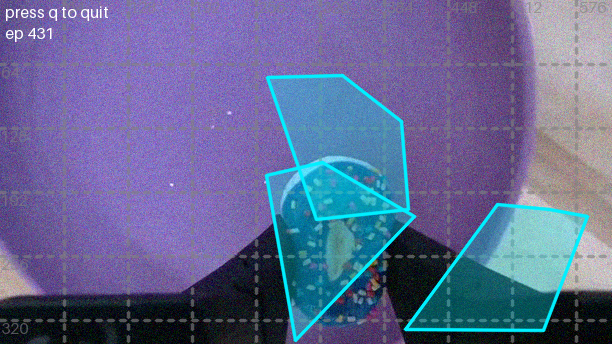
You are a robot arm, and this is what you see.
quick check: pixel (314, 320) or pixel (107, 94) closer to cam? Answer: pixel (314, 320)
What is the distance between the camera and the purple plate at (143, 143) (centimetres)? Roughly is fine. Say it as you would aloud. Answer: twelve centimetres
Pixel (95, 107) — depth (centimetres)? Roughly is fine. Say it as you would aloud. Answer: twelve centimetres
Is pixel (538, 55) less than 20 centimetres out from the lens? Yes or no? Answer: yes
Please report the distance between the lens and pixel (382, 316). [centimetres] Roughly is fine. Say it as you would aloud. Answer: twelve centimetres
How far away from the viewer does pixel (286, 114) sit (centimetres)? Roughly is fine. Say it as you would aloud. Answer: eleven centimetres
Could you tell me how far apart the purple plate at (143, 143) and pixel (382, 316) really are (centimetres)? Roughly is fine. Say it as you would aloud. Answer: twelve centimetres
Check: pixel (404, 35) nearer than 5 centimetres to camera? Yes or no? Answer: no
